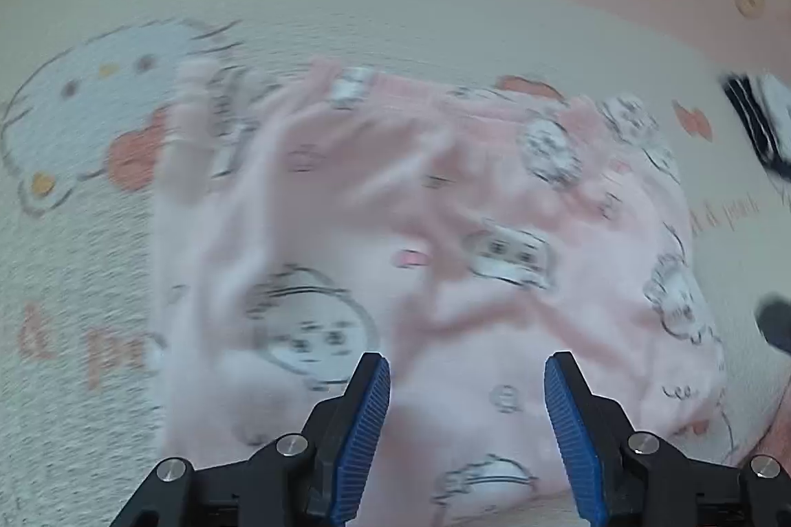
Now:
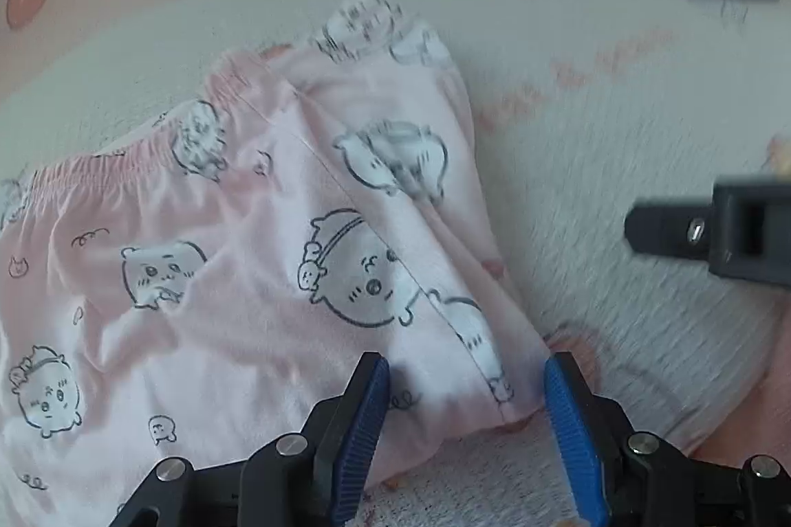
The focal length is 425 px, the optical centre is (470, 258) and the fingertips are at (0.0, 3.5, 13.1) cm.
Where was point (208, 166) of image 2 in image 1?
[554, 180]
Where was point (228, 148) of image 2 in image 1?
[581, 177]
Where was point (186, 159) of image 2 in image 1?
[530, 162]
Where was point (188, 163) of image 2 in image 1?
[535, 167]
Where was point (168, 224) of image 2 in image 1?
[520, 213]
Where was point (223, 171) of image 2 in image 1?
[565, 191]
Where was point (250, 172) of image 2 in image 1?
[593, 205]
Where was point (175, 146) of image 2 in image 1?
[520, 144]
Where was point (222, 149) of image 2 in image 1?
[578, 176]
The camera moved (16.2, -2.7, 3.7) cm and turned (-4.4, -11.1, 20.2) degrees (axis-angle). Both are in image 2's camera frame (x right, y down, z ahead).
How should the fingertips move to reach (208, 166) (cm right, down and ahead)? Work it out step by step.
In image 1: (554, 180)
Lens distortion: too large to triangulate
Depth by eye ~ 14.5 cm
Right of the camera ~ -10.6 cm
Down from the camera ~ -3.7 cm
Offset = (right, down, depth) - fingertips = (-10.6, -3.7, 14.5) - (0.0, 3.5, 13.1) = (-10.6, -7.2, 1.4) cm
Is that point where the fingertips would close? no
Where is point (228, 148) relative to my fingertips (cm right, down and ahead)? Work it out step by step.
In image 1: (581, 177)
Lens distortion: too large to triangulate
Depth by eye ~ 14.6 cm
Right of the camera ~ -9.7 cm
Down from the camera ~ -4.4 cm
Offset = (right, down, depth) - fingertips = (-9.7, -4.4, 14.6) - (0.0, 3.5, 13.1) = (-9.7, -7.9, 1.5) cm
Is that point where the fingertips would close? no
